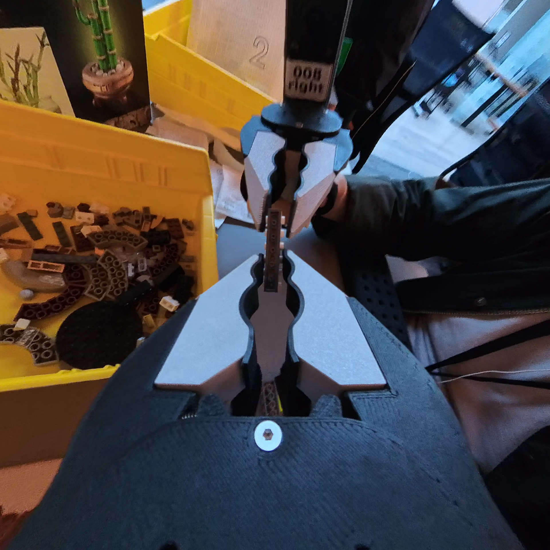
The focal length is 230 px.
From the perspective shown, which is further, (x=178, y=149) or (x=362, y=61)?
(x=362, y=61)

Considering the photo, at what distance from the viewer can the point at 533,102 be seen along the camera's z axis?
48.76 inches

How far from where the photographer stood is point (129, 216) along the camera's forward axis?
0.28 metres

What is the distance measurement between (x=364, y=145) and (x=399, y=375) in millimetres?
1319

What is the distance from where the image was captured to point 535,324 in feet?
0.94

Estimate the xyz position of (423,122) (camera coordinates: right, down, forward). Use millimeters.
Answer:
(2197, -2256, 3414)

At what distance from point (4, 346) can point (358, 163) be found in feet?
4.48

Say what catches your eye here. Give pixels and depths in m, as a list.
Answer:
- round black plate (98, 336): 0.210 m
- paper bag (238, 44): 0.409 m
- yellow bin (104, 166): 0.234 m
- long dark brown strip (272, 247): 0.135 m

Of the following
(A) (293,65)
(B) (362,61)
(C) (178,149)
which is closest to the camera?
(A) (293,65)

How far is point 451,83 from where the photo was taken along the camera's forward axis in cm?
344.5

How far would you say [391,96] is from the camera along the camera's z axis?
97.5 centimetres

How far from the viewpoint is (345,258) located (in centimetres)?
38.9

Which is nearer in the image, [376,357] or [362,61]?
[376,357]

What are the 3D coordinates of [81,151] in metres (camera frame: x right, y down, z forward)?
(-0.184, -0.117, 0.219)

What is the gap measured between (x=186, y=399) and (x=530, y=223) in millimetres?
436

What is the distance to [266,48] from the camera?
412 mm

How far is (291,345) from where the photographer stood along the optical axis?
0.07 m

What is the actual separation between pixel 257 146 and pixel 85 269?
0.21m
